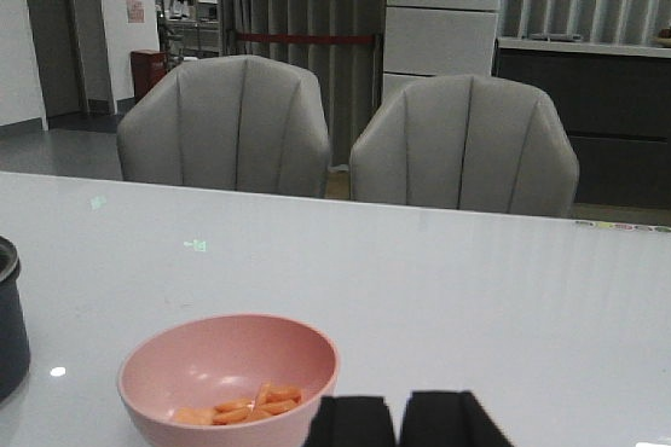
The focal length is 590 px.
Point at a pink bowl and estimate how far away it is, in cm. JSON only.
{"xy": [210, 361], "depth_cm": 42.6}
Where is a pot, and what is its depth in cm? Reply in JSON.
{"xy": [15, 344], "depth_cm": 43.0}
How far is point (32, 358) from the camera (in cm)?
47.8
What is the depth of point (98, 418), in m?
0.417
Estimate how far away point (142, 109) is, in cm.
131.0
